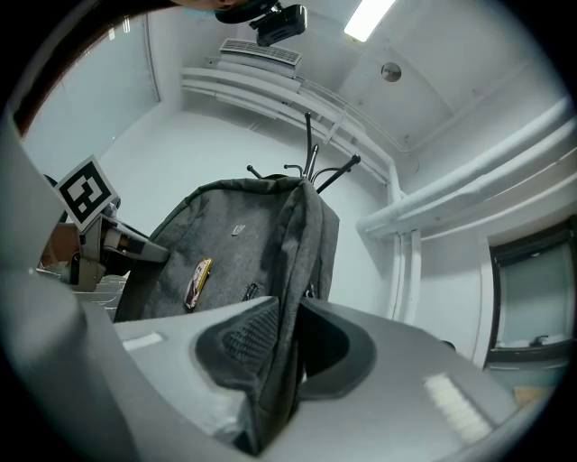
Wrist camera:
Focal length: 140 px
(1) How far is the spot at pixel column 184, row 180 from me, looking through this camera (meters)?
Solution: 0.990 m
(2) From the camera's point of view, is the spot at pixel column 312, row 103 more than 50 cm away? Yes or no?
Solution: yes
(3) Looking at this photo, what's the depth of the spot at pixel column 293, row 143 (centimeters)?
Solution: 150.2 cm
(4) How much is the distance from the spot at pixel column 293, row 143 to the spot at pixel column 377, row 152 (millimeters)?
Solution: 987 mm
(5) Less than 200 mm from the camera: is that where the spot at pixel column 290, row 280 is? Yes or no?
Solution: yes
